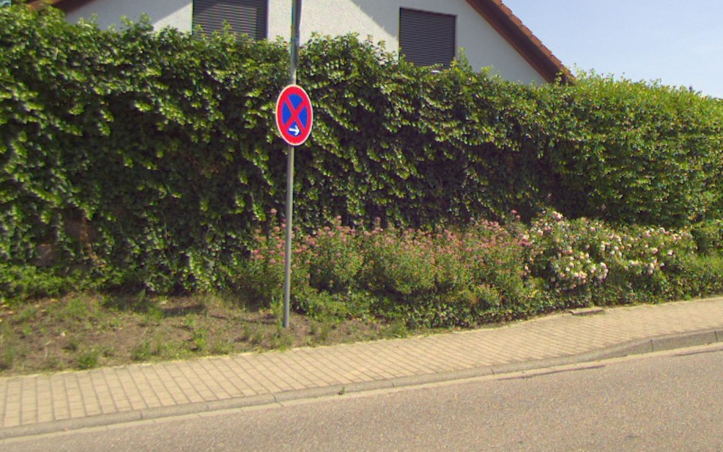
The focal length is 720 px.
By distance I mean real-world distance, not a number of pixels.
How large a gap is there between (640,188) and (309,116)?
5655 millimetres

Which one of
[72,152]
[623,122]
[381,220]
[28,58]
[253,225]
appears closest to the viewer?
[28,58]

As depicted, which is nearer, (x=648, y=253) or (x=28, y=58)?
(x=28, y=58)

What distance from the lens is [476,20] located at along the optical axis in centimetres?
1582

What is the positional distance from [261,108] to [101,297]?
254 cm

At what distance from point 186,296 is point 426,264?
268 cm

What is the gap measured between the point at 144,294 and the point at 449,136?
416 centimetres

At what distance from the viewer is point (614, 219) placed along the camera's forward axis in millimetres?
10600

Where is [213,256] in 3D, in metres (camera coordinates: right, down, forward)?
(-1.69, 0.32, 8.57)

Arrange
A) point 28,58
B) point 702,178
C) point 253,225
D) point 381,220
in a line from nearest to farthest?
point 28,58
point 253,225
point 381,220
point 702,178

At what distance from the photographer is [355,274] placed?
8635mm

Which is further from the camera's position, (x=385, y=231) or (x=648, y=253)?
(x=648, y=253)

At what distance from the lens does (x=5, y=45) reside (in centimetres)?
735

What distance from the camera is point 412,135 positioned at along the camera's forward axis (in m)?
9.47

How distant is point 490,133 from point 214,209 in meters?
3.82

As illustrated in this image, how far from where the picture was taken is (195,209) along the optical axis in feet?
27.8

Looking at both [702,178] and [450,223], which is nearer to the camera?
[450,223]

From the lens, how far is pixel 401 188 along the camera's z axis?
959 cm

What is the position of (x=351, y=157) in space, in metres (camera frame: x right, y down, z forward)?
(-0.11, -0.82, 8.96)

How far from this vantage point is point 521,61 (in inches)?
642

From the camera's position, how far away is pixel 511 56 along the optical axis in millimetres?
16189

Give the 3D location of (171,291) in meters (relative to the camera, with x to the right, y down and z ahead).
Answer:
(-2.10, 0.70, 8.34)

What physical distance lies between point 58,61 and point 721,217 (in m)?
10.2
